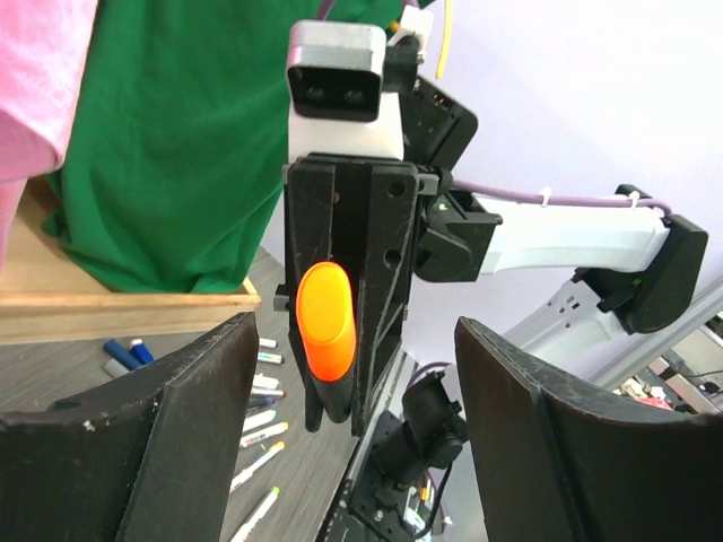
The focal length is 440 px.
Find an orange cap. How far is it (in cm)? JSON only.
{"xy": [324, 305], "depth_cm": 12.5}
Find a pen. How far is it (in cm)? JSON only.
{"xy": [257, 516], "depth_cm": 40.4}
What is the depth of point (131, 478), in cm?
6.5
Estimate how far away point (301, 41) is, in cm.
18.6
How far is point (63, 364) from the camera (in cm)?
40.0
